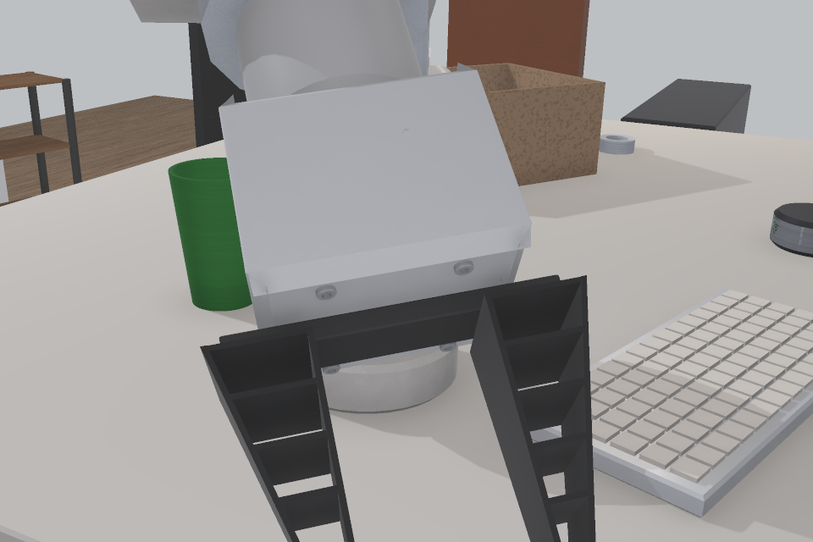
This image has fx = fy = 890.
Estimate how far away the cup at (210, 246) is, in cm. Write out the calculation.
True span ~ 12.8 cm
Edge pixels: (196, 159), (222, 311)
Span in pixels = sqrt((222 - 196)**2 + (311 - 159)**2) = 154 px
Depth = focal length * true span / span in pixels = 890 * 12.8 / 154 = 74.0 cm
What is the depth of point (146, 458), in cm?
51.9
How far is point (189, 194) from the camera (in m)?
0.681
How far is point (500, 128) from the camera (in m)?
1.061
